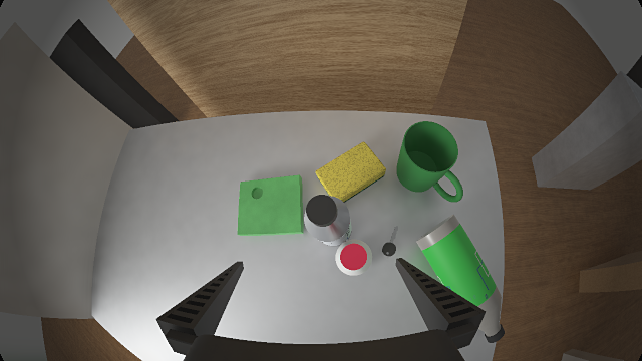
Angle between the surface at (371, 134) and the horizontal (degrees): 0 degrees
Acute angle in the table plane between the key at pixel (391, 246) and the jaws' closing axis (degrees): 65 degrees
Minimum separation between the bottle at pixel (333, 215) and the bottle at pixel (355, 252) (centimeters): 0.5 cm
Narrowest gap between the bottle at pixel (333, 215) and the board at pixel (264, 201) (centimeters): 2.2 cm
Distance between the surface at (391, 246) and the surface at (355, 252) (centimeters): 10.4 cm
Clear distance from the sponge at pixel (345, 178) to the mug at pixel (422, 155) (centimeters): 1.9 cm
